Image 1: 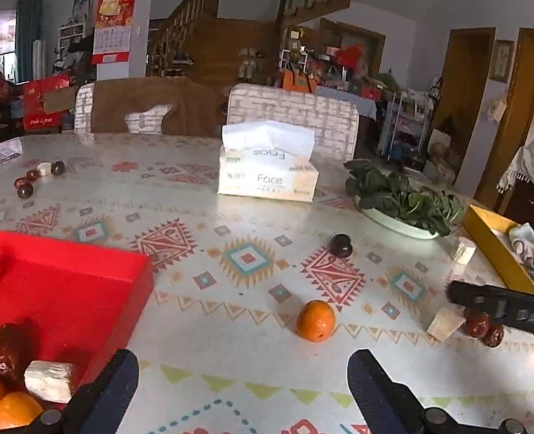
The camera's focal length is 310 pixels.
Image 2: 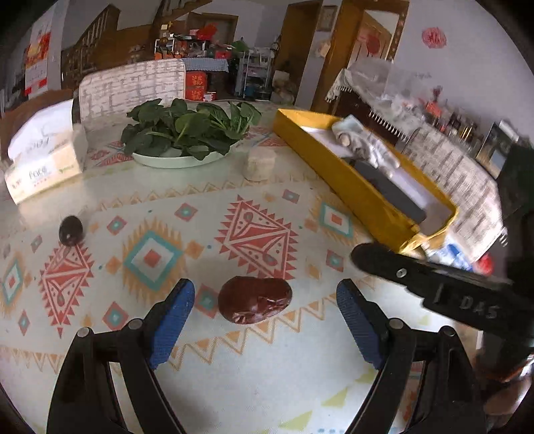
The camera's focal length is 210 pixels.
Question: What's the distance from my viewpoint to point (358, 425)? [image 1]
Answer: 0.160 m

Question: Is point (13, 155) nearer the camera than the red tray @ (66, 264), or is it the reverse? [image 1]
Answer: the red tray @ (66, 264)

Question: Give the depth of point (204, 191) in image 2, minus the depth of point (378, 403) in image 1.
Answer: 0.125 m

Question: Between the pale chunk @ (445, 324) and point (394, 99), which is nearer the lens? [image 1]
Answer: the pale chunk @ (445, 324)

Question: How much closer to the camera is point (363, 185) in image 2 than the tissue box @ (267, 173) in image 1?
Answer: 0.208 m

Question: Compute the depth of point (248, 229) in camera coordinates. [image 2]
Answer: 0.177 m

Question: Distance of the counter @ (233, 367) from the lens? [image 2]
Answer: 0.100 m

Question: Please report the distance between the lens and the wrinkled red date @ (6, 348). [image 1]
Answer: 0.130 m

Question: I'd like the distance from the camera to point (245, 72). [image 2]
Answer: 2.811 m

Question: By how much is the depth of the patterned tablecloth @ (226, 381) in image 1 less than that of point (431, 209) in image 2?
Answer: 0.088 m

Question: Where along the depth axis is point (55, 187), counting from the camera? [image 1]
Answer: 0.389 m

